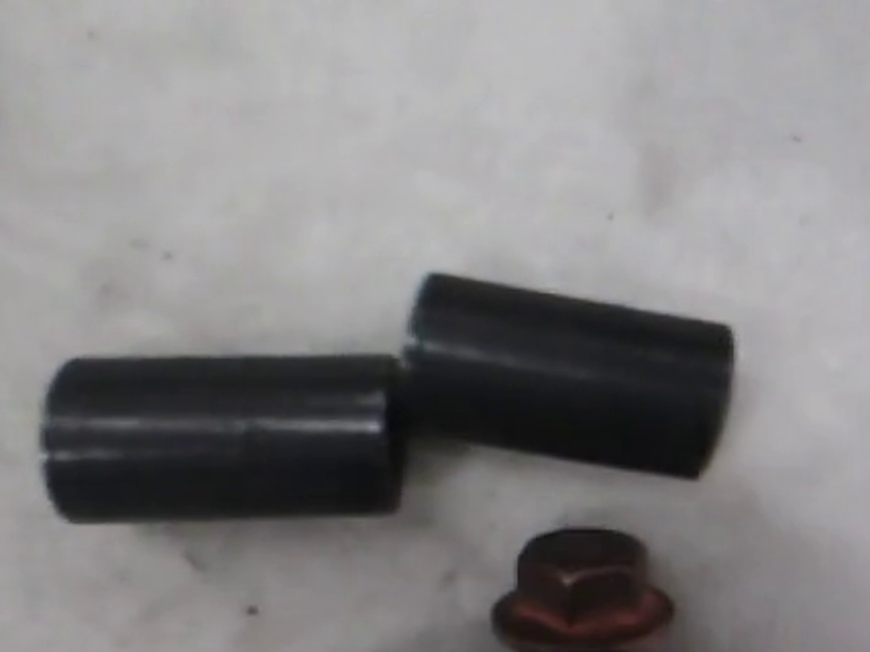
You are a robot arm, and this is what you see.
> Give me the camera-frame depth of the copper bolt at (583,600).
Around 9.6cm.
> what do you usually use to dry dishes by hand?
a tea towel
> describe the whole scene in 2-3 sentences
Two dark, slightly shiny cylinders lie on their sides on a whitish surface with a few dark specks, the right one tilted and meeting the left one's end. Below the right one is a copper-coloured hex head with a flange, cut off by the bottom edge. The picture is a bit blurry.
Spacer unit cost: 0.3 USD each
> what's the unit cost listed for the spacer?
The spacer is listed at 0.3 USD each.
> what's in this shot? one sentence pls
Two black cylinders lie end to end on a pale, mottled surface, with a copper-coloured flanged hex piece partly in view at the bottom.
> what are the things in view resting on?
a pale, mottled surface
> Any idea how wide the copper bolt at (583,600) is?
Around 1.6cm.
